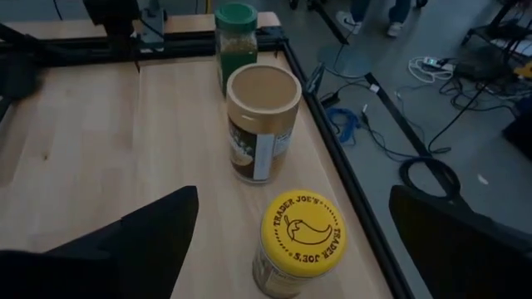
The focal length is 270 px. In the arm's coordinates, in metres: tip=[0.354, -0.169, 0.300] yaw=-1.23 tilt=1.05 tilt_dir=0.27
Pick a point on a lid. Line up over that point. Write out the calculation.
Lid: at (303, 240)
Going straight down, the gripper lands at: (277, 241)
Offset right in the image ~ 0.014 m
Offset up in the image ~ -0.001 m
Image right, in the arm's axes = (cos(yaw), sin(yaw)) = (cos(-1.23), sin(-1.23)) = (0.334, -0.942)
Image up, in the arm's axes = (-sin(yaw), cos(yaw)) = (0.942, 0.334)
Move = offset right * image right + offset up * image up = 0.014 * (0.334, -0.942) + (-0.001) * (0.942, 0.334) = (0.004, -0.014) m
Target = tip + move = (0.354, -0.169) + (0.004, -0.014) = (0.358, -0.183) m
Distance to move = sqrt(0.004**2 + (-0.014)**2) = 0.015 m
Lined up before the move (within 0.02 m)? 0.015 < 0.02, so yes
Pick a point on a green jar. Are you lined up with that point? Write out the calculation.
Green jar: at (235, 15)
Going straight down, the gripper lands at: (277, 241)
Offset right in the image ~ -0.041 m
Offset up in the image ~ 0.230 m
Image right, in the arm's axes = (cos(yaw), sin(yaw)) = (cos(-1.23), sin(-1.23)) = (0.334, -0.942)
Image up, in the arm's axes = (-sin(yaw), cos(yaw)) = (0.942, 0.334)
Move = offset right * image right + offset up * image up = -0.041 * (0.334, -0.942) + 0.230 * (0.942, 0.334) = (0.203, 0.115) m
Target = tip + move = (0.354, -0.169) + (0.203, 0.115) = (0.557, -0.054) m
Distance to move = sqrt(0.203**2 + 0.115**2) = 0.233 m
Lined up (within 0.02 m)? 0.233 >= 0.02, so no
